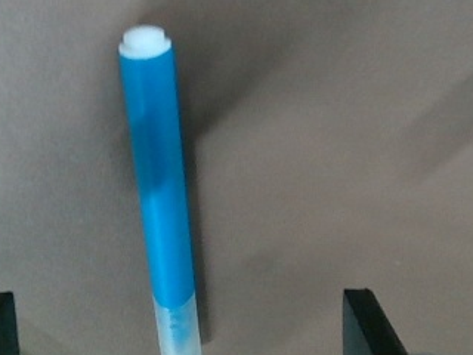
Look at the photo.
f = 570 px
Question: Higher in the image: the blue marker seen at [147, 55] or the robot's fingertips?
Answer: the blue marker seen at [147, 55]

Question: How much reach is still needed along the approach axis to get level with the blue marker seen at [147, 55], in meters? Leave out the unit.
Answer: 0.006

